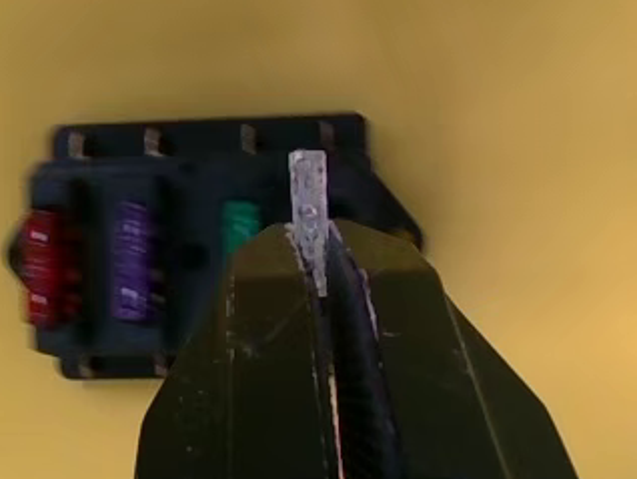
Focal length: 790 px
[request] Range to the spot at x=27, y=265 (inches)? Just the number.
[reply] 5.4
[request] Is the separation between the spot at x=153, y=197 and the camera under 7.1 inches? (yes/no)
[reply] Yes.
[request] What depth would a depth sensor at the camera report for the spot at x=149, y=281 (inches)? Just the number.
[reply] 5.4
[request] Can you tell me which is farther away, the spot at x=345, y=315 or the spot at x=63, y=181?
[reply] spot at x=63, y=181
[request] The spot at x=63, y=181 is how far from the spot at x=179, y=387 (inches)? Just the number.
[reply] 3.3
[request] Depth to the spot at x=179, y=387, please. Use inches. Just the number.
[reply] 2.6
